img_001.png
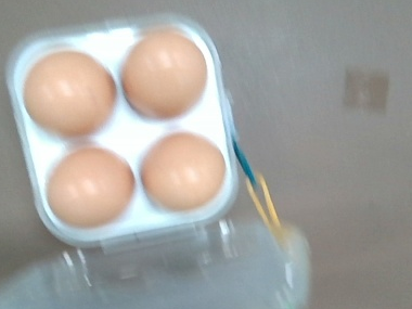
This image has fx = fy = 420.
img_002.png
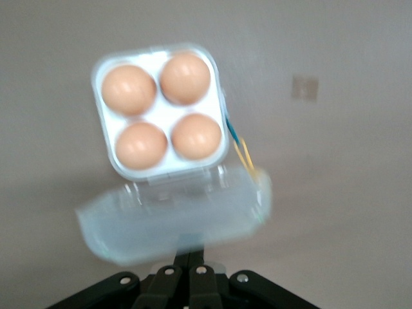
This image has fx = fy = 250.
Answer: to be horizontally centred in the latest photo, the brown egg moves right.
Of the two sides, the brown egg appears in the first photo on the left.
